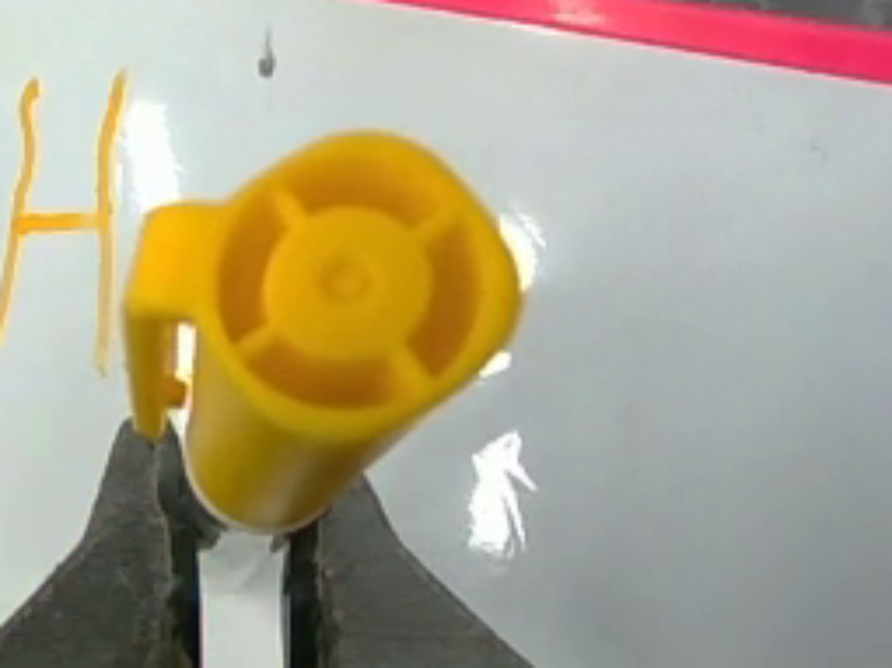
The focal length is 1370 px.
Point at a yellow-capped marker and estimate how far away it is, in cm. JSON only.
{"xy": [351, 292], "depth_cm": 5.8}
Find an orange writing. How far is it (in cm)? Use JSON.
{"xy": [33, 222], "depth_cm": 22.4}
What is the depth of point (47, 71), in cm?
21.9
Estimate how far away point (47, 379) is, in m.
0.227
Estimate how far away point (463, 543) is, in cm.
18.9
